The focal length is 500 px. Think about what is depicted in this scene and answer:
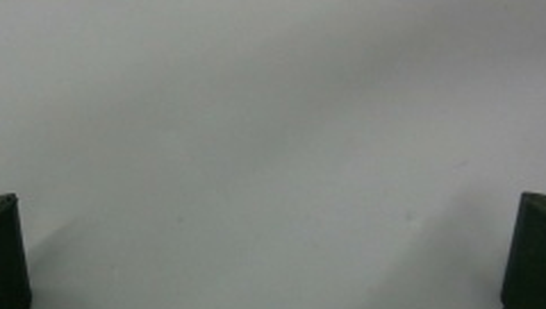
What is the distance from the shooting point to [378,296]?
100 mm

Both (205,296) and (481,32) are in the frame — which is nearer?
(205,296)

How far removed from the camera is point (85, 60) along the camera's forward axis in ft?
0.40

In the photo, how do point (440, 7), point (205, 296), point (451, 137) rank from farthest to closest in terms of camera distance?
point (440, 7), point (451, 137), point (205, 296)

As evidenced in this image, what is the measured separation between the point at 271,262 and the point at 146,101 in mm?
49

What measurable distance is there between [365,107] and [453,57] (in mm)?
30

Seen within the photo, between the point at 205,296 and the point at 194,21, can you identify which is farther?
the point at 194,21

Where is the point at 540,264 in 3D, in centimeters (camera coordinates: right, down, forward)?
(4.1, 1.7, 7.9)

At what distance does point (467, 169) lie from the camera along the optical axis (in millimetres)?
117

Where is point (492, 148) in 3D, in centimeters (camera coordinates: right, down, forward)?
(5.1, -0.1, 12.0)

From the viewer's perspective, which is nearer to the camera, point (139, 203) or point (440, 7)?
point (139, 203)

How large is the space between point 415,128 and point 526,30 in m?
0.05

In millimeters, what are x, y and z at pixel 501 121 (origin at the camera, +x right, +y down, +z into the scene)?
(54, -8, 124)

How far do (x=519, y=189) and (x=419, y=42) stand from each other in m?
0.04

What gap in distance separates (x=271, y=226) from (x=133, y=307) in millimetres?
33

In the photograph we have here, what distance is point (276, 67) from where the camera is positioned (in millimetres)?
126

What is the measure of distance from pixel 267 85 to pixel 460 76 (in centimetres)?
4.9

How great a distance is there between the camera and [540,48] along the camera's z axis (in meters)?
0.14

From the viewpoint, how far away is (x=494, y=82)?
0.13 metres

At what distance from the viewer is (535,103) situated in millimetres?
128

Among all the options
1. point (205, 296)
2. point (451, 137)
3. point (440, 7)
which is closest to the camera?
point (205, 296)

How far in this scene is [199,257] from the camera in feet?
0.33

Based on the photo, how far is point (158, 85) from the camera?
0.12 m
